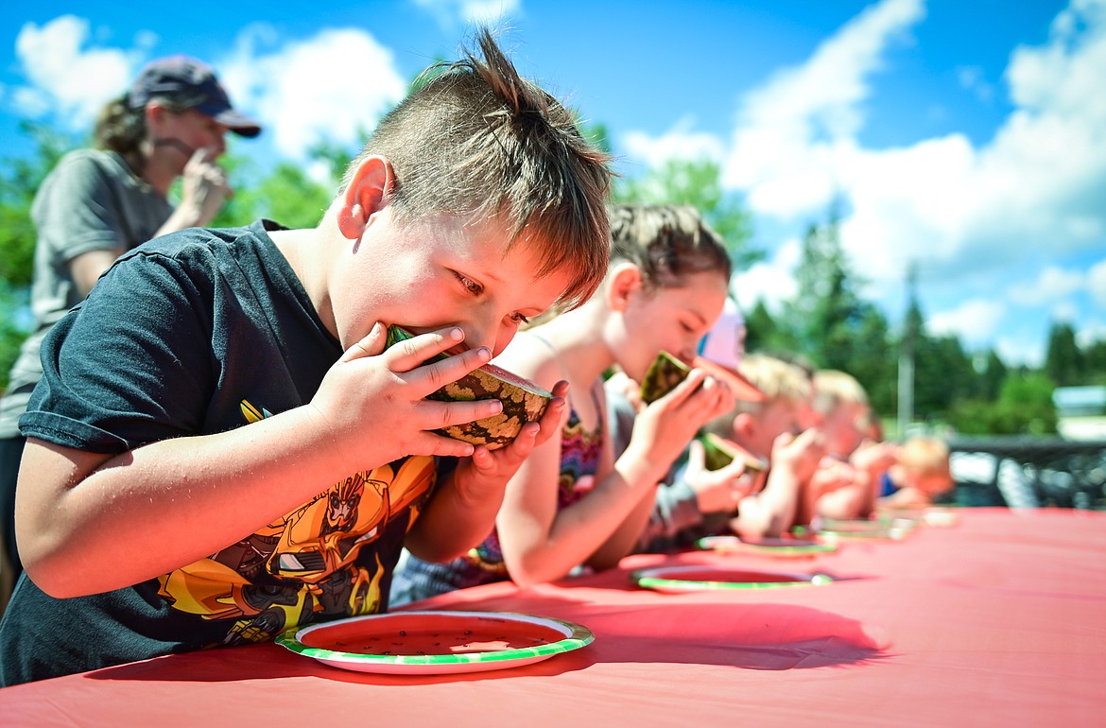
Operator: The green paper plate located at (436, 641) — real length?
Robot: 24.8cm or so.
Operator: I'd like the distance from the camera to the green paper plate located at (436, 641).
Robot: Maybe 95.6cm.
